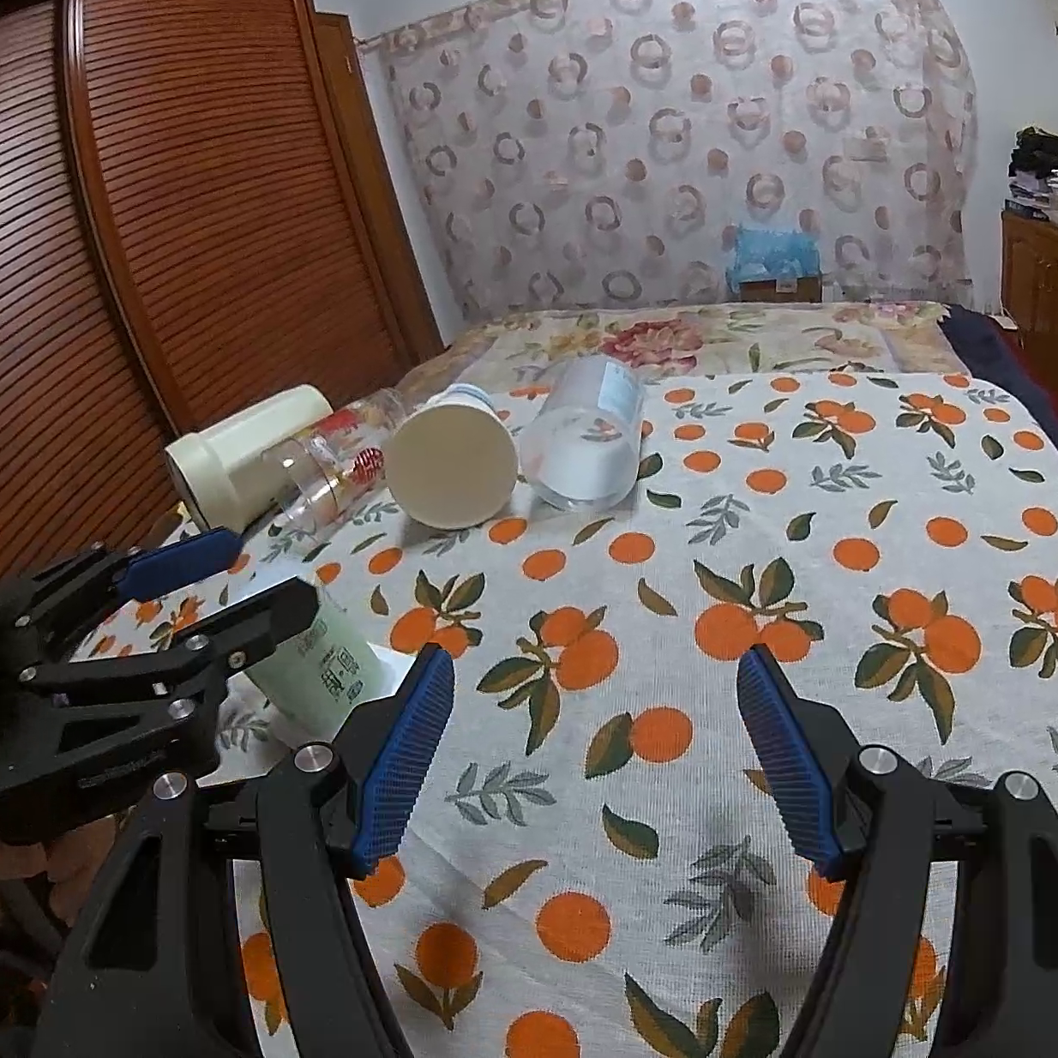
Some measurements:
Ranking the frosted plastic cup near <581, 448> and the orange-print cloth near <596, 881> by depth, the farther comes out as the frosted plastic cup.
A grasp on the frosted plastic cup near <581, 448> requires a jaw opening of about 2 inches.
